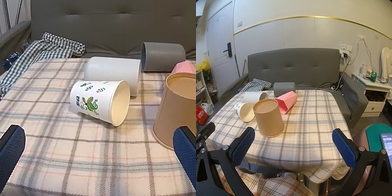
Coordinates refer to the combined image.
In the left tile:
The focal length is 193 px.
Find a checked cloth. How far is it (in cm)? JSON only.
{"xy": [42, 54], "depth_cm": 94.7}
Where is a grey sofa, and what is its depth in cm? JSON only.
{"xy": [124, 16], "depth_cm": 102.2}
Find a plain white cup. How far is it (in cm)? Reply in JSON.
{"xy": [112, 73], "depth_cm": 34.2}
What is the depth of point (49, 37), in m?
1.088
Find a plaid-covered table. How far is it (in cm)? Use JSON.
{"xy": [105, 160], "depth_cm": 23.9}
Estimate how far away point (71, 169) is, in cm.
22.4
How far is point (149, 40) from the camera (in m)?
1.039
